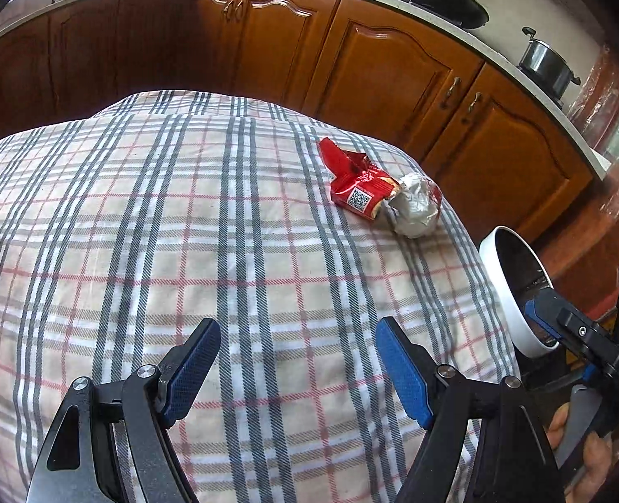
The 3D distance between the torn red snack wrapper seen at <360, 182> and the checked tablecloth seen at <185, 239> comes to 5.6 inches.
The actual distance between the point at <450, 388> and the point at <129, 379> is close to 4.1 inches.
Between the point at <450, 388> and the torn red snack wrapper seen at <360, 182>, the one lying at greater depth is the torn red snack wrapper seen at <360, 182>.
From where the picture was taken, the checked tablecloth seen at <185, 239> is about 6.5 inches away.
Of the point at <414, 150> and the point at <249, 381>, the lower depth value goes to the point at <249, 381>.
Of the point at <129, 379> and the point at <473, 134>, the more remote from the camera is the point at <473, 134>.
